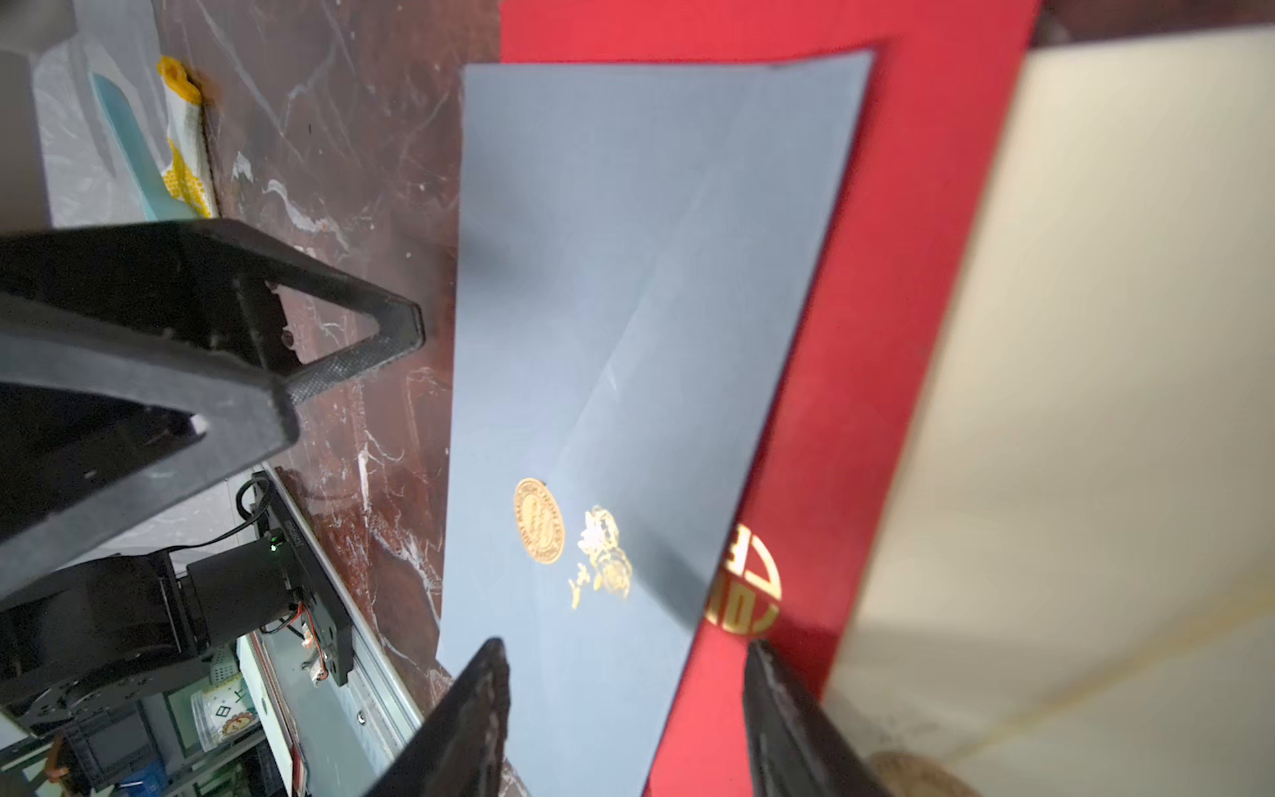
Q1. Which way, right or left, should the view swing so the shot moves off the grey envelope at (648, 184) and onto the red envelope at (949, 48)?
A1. Right.

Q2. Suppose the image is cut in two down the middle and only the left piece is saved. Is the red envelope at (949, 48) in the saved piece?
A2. No.

